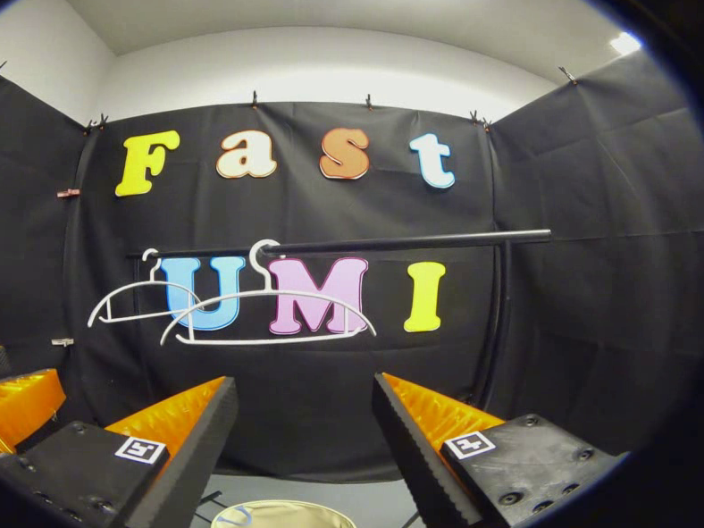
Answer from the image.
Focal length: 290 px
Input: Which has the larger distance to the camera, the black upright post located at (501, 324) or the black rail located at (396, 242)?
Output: the black rail
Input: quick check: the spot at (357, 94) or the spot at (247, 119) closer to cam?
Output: the spot at (247, 119)
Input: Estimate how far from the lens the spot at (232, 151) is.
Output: 925 mm
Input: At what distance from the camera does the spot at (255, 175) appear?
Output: 947 mm
